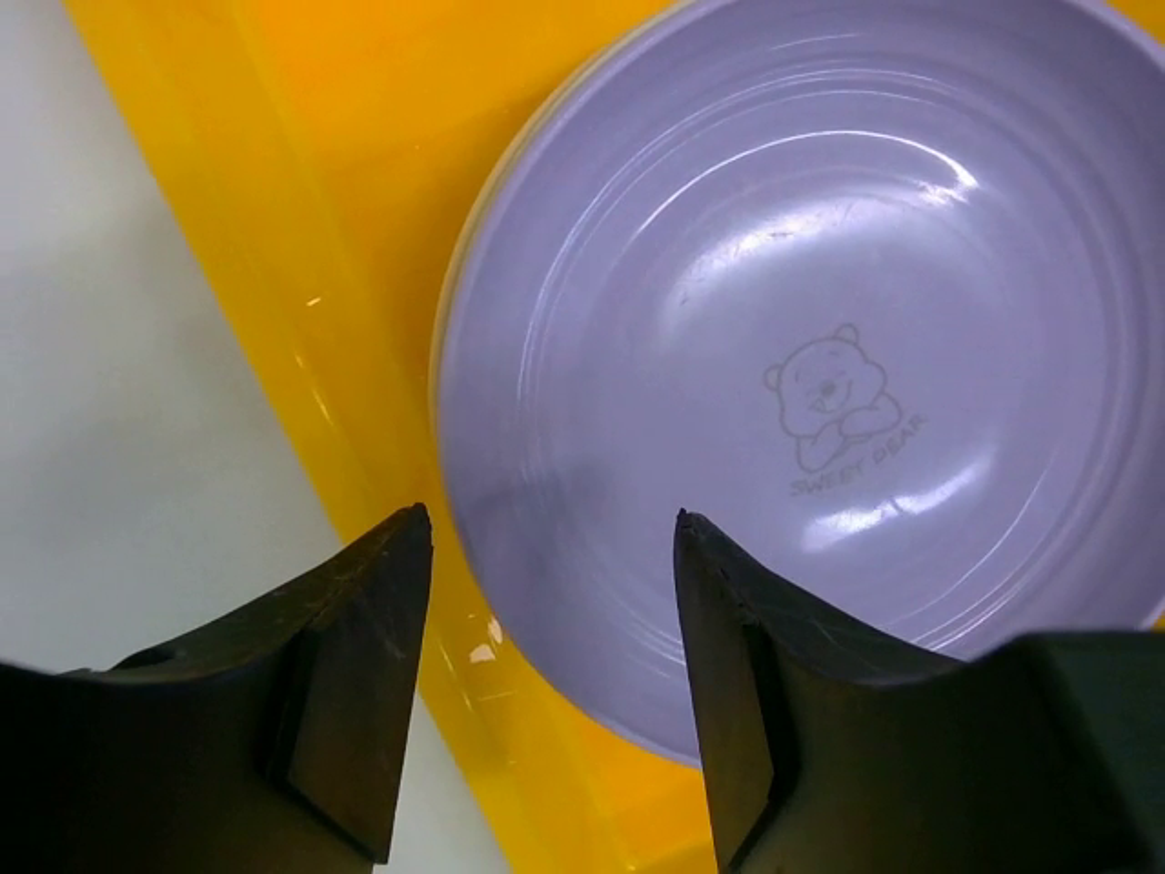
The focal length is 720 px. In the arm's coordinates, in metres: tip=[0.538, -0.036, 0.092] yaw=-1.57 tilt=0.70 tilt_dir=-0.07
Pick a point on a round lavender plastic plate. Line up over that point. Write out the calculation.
Round lavender plastic plate: pixel (807, 277)
Spot straight below the gripper: (554, 496)
Gap right in the image ≈ 0.066 m
Gap up in the image ≈ 0.053 m
Image right, in the arm's axes = (cos(yaw), sin(yaw)) = (cos(-1.57), sin(-1.57)) = (0.001, -1.000)
Image up, in the arm's axes = (-sin(yaw), cos(yaw)) = (1.000, 0.001)
Move = gap right * image right + gap up * image up = 0.066 * (0.001, -1.000) + 0.053 * (1.000, 0.001) = (0.053, -0.066) m
Target = tip + move = (0.538, -0.036) + (0.053, -0.066) = (0.591, -0.102) m
Length of the move = sqrt(0.053^2 + (-0.066)^2) = 0.085 m
Lined up to begin with (within 0.02 m)? 0.085 >= 0.02, so no
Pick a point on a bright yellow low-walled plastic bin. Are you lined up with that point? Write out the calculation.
Bright yellow low-walled plastic bin: pixel (321, 141)
Spot straight below the gripper: (554, 496)
Gap right in the image ≈ -0.060 m
Gap up in the image ≈ 0.089 m
Image right, in the arm's axes = (cos(yaw), sin(yaw)) = (cos(-1.57), sin(-1.57)) = (0.001, -1.000)
Image up, in the arm's axes = (-sin(yaw), cos(yaw)) = (1.000, 0.001)
Move = gap right * image right + gap up * image up = -0.060 * (0.001, -1.000) + 0.089 * (1.000, 0.001) = (0.089, 0.060) m
Target = tip + move = (0.538, -0.036) + (0.089, 0.060) = (0.627, 0.024) m
Length of the move = sqrt(0.089^2 + 0.060^2) = 0.107 m
Lined up (within 0.02 m)? 0.107 >= 0.02, so no
